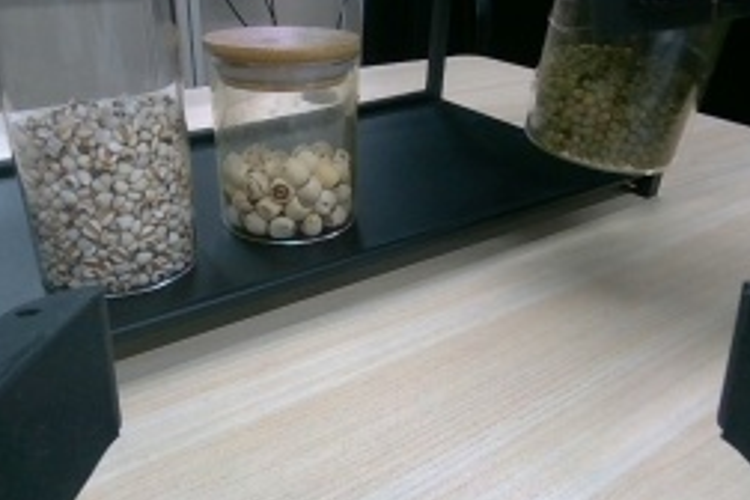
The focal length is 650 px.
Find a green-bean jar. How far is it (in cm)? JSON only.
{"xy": [617, 66], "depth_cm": 25.5}
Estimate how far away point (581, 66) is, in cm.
26.4
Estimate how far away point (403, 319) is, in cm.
27.0
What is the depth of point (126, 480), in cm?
18.7
